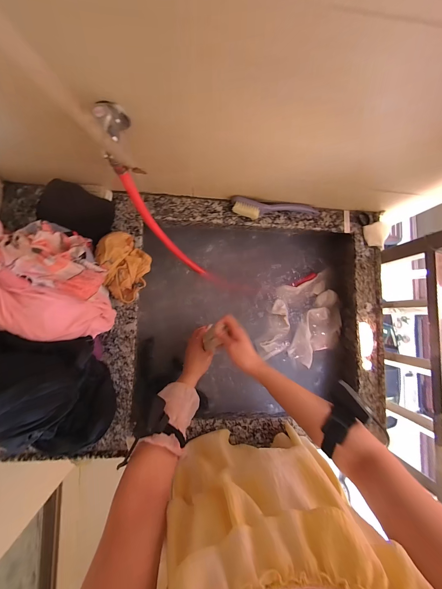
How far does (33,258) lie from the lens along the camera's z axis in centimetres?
37.7

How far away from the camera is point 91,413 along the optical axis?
46.0 cm

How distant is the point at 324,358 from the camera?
750mm

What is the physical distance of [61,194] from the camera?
52.9 cm

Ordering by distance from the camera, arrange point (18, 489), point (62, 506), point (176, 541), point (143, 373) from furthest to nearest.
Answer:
point (62, 506) > point (18, 489) > point (143, 373) > point (176, 541)

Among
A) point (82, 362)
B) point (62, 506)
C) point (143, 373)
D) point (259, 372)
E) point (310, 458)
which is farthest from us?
point (62, 506)

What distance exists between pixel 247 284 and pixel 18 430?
56.7 cm

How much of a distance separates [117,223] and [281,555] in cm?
62.3

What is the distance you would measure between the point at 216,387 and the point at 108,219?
0.515 metres

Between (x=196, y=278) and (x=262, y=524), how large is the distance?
1.786ft

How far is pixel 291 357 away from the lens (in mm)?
737

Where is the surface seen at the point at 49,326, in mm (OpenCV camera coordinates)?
(-274, 51, 402)

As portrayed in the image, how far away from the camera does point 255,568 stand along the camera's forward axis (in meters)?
0.226

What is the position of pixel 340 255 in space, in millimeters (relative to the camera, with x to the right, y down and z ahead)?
(395, -129, 834)

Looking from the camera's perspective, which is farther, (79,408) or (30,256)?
(79,408)

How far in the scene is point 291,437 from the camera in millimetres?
546

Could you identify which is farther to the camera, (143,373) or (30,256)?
(143,373)

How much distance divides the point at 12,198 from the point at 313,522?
793mm

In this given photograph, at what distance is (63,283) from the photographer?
393mm

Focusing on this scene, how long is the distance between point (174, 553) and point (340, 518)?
0.184m

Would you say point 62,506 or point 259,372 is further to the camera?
point 62,506

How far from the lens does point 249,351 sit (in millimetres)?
521

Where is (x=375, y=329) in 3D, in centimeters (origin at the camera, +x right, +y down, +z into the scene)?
(39.6, 9.0, 64.8)
